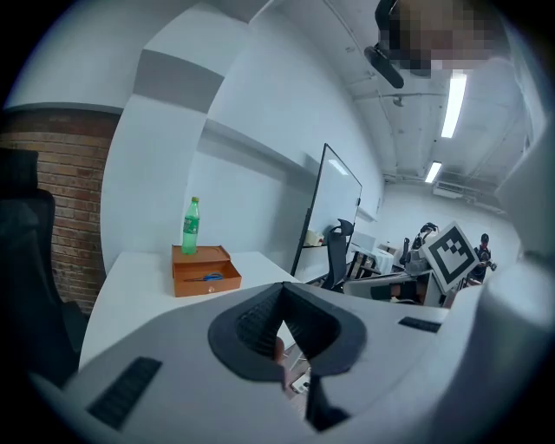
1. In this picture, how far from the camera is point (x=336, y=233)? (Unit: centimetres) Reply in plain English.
Point (x=336, y=233) appears at a camera distance of 124.5 cm.
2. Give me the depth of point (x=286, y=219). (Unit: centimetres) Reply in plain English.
In this image, the depth of point (x=286, y=219) is roughly 128.3 cm.
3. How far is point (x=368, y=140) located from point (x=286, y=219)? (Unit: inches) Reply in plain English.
The vector from point (x=368, y=140) to point (x=286, y=219) has a length of 104.0 in.
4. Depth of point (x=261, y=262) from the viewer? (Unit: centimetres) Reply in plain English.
The camera is separated from point (x=261, y=262) by 76.3 cm.
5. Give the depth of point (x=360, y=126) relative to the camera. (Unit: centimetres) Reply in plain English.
Relative to the camera, point (x=360, y=126) sits at a depth of 178.8 cm.
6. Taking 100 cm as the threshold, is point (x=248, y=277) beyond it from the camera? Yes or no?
No.
